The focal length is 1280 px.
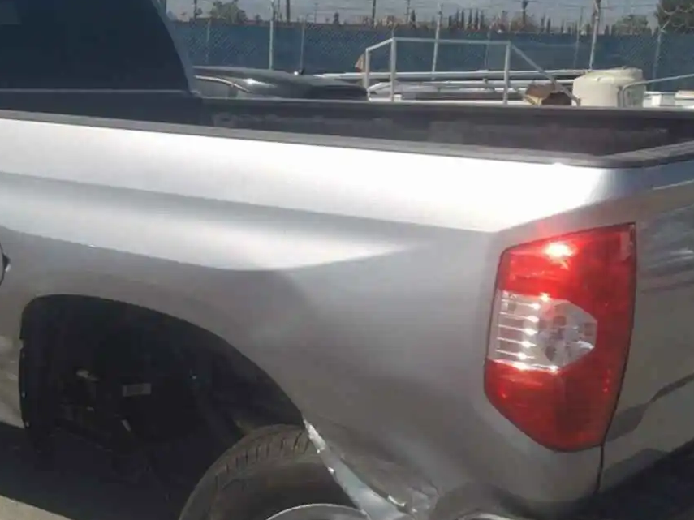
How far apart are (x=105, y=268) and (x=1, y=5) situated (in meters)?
2.18

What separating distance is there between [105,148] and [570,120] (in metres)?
2.09

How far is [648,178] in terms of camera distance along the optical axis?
9.17ft

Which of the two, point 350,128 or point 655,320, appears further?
point 350,128

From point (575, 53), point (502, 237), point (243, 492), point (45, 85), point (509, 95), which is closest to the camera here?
point (502, 237)

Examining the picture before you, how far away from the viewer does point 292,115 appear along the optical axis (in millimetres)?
5681

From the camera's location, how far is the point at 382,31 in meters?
29.0

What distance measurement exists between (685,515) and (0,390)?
2062 millimetres

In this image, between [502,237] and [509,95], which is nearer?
[502,237]

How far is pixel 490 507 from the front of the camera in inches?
112

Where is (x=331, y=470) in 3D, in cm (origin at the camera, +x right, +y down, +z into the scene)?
(-4, 51, 311)

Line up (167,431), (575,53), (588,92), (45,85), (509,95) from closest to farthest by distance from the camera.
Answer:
1. (167,431)
2. (45,85)
3. (588,92)
4. (509,95)
5. (575,53)

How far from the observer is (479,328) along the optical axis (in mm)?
2769

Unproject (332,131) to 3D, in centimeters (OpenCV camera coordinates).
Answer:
(-7, -55, 551)

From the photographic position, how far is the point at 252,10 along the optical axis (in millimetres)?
29241

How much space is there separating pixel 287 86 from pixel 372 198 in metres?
10.7

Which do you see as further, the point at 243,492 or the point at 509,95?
the point at 509,95

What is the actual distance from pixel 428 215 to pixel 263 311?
51cm

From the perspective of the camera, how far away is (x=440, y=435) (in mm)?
2869

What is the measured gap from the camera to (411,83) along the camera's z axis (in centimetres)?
2051

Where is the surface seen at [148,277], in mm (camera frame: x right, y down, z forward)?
(-516, 45, 3316)

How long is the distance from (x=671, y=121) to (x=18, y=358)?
8.11ft

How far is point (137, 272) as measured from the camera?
10.9 feet
